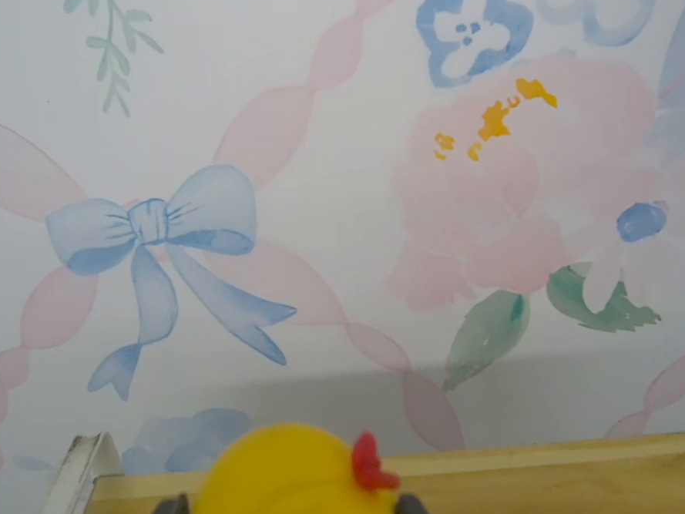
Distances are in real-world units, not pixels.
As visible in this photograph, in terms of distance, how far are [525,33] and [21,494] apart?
1.687 ft

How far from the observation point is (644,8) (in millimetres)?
300

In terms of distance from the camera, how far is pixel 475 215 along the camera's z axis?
351 mm

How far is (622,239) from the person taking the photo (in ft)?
1.206

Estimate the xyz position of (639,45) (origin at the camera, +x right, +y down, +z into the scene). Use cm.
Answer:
(16.8, -11.4, 31.0)

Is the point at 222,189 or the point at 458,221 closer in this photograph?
the point at 222,189

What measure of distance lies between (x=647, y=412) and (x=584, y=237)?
16.2 cm

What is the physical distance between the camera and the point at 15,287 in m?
0.344

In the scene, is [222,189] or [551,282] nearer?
[222,189]

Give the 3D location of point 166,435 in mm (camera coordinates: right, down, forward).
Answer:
(-145, 134, 416)

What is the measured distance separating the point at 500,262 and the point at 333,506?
312mm

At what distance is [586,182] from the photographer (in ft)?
1.137

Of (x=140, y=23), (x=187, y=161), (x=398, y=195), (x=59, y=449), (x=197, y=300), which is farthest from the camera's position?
(x=59, y=449)

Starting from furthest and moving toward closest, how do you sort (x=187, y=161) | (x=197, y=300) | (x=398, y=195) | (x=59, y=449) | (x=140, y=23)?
(x=59, y=449) → (x=197, y=300) → (x=398, y=195) → (x=187, y=161) → (x=140, y=23)

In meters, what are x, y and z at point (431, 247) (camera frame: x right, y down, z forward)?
(0.058, -0.007, 0.359)

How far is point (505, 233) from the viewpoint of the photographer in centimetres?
35.9

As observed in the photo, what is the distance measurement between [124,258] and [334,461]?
29.8cm

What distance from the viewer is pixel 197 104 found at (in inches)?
11.79

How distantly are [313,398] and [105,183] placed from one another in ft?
0.707

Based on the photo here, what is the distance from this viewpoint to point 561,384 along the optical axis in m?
0.419

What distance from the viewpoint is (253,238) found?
0.344 metres

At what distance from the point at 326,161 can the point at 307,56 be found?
6.1cm

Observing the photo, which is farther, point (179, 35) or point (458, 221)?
point (458, 221)
